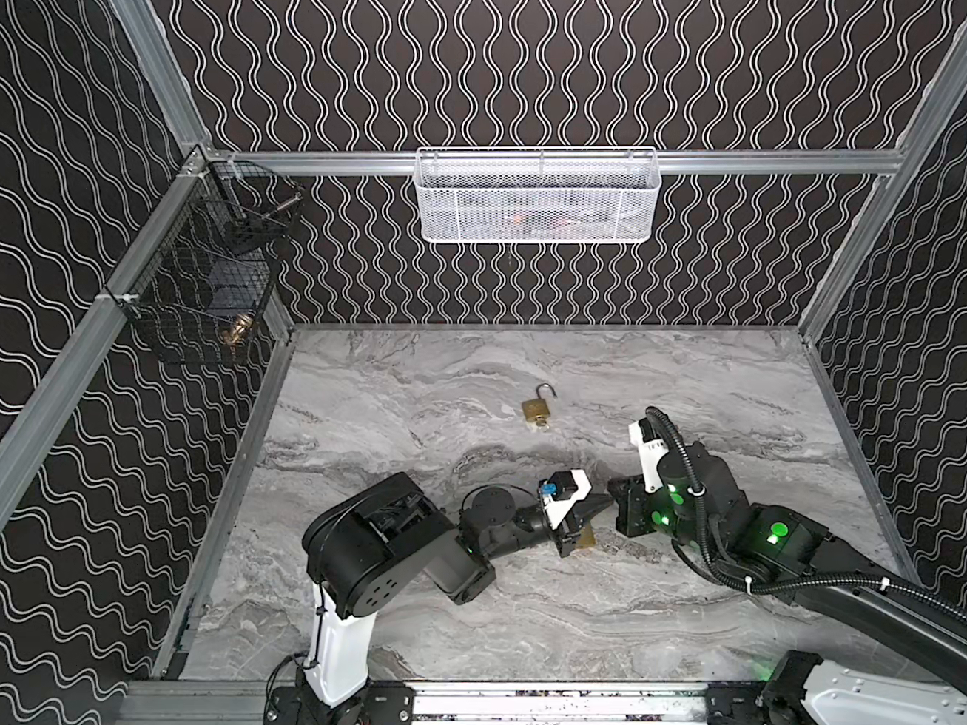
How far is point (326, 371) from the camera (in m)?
1.153
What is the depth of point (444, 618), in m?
0.843
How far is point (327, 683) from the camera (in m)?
0.612
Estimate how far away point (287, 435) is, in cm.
105.1
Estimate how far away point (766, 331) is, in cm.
122.8
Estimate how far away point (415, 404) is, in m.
1.102
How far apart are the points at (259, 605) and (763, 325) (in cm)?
115.1
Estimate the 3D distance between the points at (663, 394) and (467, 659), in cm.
61.5
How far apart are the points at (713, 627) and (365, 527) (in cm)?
58.0
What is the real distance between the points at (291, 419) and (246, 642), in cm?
40.8
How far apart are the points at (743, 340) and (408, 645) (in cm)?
90.7
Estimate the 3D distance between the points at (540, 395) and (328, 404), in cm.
42.5
